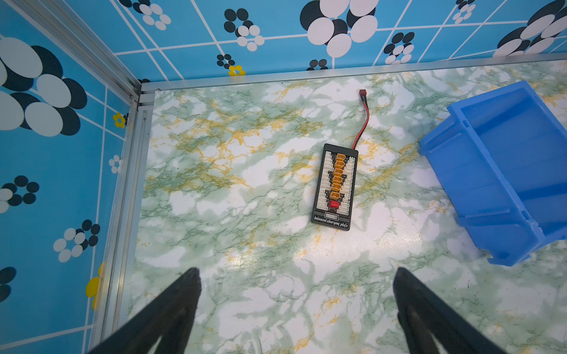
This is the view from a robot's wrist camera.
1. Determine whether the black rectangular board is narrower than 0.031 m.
no
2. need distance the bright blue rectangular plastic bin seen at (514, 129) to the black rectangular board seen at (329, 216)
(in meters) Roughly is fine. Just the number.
0.37
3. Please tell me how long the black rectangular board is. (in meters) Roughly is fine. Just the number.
0.14
